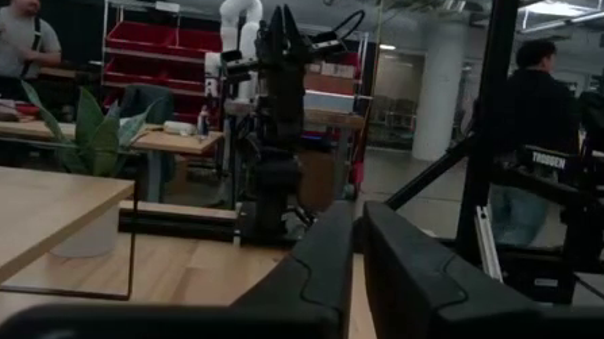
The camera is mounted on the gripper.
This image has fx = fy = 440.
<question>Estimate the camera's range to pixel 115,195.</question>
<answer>18.1 in</answer>
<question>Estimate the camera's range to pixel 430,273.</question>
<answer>2.7 in</answer>
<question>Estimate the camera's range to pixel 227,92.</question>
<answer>102.8 in</answer>
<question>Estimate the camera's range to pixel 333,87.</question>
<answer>122.8 in</answer>
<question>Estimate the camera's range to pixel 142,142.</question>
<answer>85.6 in</answer>
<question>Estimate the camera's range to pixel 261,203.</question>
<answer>30.5 in</answer>
